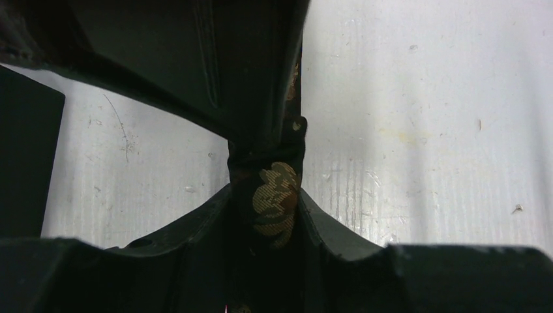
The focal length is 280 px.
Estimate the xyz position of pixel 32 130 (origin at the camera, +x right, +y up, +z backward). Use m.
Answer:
(-0.120, 0.015, -0.138)

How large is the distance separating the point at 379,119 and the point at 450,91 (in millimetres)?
44

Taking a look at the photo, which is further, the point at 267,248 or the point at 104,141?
the point at 104,141

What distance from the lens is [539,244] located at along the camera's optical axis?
0.15 m

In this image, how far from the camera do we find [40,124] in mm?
143

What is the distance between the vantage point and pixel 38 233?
149 mm

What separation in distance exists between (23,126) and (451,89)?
8.80 inches

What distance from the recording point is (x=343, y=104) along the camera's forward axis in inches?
6.24

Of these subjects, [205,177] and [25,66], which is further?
[205,177]

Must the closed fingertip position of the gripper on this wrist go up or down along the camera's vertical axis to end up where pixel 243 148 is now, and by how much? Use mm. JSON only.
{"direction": "up", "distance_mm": 21}

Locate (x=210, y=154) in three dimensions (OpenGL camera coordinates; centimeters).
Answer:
(-3.5, 0.3, -15.5)

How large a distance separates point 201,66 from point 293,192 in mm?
59

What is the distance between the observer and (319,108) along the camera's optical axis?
0.519 ft

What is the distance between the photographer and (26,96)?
13.3 cm

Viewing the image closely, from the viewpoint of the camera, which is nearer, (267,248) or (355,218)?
(267,248)

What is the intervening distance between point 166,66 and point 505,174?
180mm

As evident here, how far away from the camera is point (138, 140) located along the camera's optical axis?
155mm

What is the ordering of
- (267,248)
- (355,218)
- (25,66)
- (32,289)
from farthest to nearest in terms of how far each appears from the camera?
(355,218)
(267,248)
(25,66)
(32,289)

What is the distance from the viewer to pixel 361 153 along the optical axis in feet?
0.51

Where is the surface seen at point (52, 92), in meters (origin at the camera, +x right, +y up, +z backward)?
(-0.118, 0.036, -0.148)

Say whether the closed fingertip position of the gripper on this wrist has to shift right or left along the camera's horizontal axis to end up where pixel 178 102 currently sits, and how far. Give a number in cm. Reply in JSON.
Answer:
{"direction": "left", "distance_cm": 2.4}

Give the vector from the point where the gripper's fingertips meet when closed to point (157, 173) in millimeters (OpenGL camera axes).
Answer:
(-59, 9, -4)

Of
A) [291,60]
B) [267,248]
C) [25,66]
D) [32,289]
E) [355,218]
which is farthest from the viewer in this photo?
[355,218]

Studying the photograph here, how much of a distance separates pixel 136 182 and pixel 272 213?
3.40 inches

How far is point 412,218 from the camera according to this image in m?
0.15

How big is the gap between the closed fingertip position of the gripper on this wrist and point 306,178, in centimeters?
2.4

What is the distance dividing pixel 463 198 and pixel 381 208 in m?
0.05
